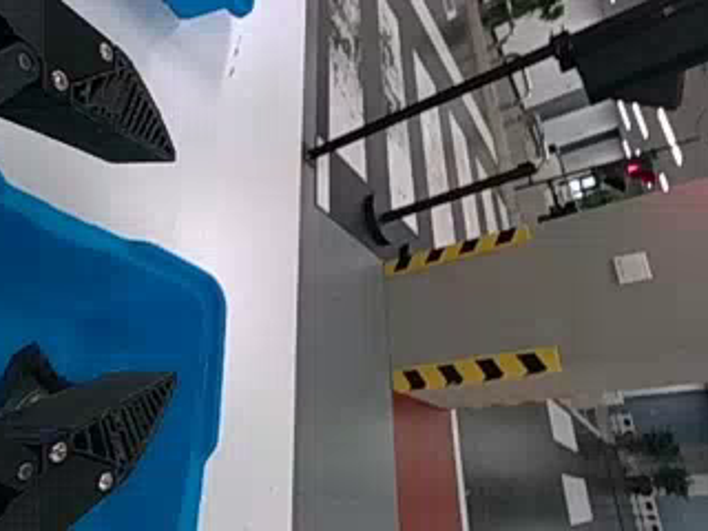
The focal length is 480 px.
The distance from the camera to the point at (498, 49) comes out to 7.49 m.
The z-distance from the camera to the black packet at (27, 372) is 0.27 m.
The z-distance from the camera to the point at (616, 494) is 7.96 m.
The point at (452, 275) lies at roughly 2.46 m from the camera.
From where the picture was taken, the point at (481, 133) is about 6.81 m away.
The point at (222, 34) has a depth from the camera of 0.56 m.
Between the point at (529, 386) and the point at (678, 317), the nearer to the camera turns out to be the point at (678, 317).
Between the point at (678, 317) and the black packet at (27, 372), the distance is 2.18 m.
